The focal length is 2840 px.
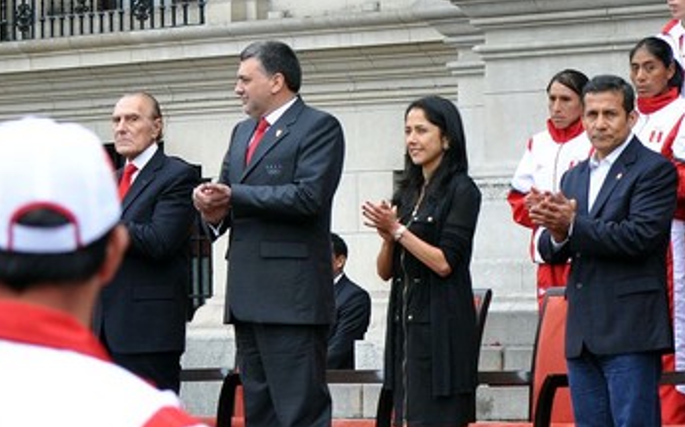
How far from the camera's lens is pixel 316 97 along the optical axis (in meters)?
18.5

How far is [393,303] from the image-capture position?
10.7m

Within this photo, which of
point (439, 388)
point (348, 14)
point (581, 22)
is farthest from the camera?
point (348, 14)

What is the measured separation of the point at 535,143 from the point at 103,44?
24.7ft

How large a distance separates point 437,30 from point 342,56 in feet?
3.15

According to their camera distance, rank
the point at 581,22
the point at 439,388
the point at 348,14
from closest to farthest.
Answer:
the point at 439,388
the point at 581,22
the point at 348,14

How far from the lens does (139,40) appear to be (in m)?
19.5

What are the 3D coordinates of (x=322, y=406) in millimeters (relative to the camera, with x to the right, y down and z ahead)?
(-75, 731, 10788)

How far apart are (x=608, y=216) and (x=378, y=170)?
317 inches

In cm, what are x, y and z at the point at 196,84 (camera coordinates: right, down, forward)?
(-99, -88, 1941)

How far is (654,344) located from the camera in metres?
9.82

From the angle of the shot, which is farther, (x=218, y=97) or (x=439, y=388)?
(x=218, y=97)

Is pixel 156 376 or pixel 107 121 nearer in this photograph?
pixel 156 376

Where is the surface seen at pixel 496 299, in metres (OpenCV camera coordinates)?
(0.76, 0.43, 14.08)

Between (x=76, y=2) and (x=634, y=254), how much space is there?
35.3 ft

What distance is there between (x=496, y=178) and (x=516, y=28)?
817 millimetres

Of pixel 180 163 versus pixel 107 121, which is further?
pixel 107 121

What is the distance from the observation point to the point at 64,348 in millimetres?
3490

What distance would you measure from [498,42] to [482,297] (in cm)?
345

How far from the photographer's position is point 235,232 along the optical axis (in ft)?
35.6

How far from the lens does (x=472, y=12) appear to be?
1491 cm

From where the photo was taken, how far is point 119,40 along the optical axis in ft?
64.5

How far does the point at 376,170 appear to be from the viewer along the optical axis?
1803 centimetres
